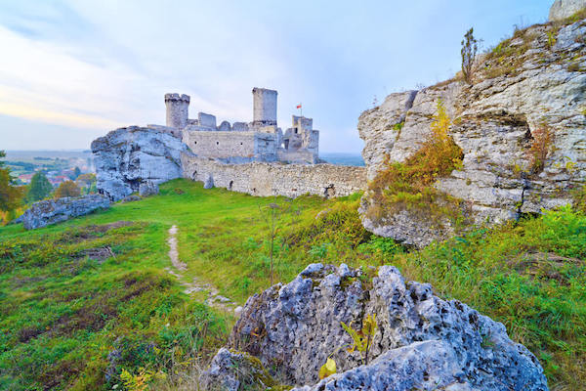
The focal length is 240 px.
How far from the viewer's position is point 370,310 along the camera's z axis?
2457mm

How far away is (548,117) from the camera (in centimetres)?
507

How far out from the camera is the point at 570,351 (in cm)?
230

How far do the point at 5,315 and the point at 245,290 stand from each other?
5.53 meters

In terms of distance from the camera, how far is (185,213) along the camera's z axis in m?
16.3

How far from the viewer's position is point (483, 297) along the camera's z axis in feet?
10.5

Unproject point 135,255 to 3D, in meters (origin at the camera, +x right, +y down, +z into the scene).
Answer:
(-5.95, 2.27, 9.15)

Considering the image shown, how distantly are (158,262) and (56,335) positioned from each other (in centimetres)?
361

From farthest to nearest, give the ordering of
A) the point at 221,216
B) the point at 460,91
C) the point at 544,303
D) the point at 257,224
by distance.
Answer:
1. the point at 221,216
2. the point at 257,224
3. the point at 460,91
4. the point at 544,303

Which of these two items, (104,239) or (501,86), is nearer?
(501,86)

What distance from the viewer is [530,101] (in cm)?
531

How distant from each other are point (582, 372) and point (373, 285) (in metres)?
1.78

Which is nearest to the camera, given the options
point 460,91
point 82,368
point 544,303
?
point 544,303

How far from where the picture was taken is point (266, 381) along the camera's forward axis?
2.39 m

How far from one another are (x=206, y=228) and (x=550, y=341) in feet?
39.1

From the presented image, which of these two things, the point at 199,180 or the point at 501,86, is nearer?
the point at 501,86

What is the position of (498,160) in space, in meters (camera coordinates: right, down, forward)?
(4.67, -0.79, 5.51)

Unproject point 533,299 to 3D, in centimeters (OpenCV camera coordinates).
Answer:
(285, 123, 287)

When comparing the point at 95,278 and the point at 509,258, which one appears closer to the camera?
the point at 509,258

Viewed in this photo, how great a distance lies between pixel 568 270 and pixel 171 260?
995cm

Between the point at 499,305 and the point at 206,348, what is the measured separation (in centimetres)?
403

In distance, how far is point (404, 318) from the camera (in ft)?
6.65

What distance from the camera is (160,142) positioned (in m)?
27.2
